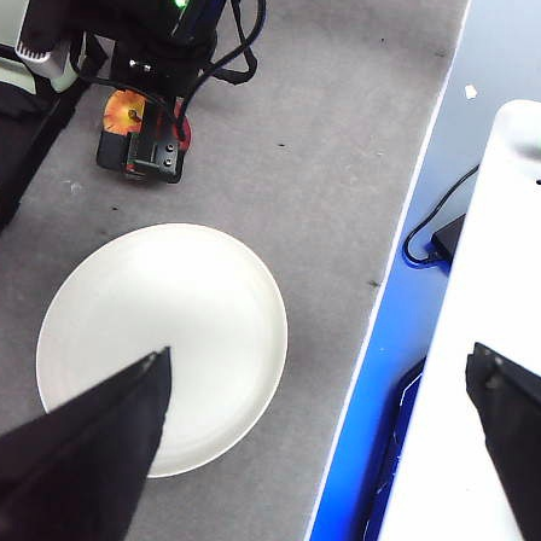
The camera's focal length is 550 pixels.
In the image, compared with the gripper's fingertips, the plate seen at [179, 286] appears higher.
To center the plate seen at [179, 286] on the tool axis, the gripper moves 0.121m to the left and 0.121m down.
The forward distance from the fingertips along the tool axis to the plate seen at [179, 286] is 0.315m.
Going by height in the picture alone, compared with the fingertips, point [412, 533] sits lower.
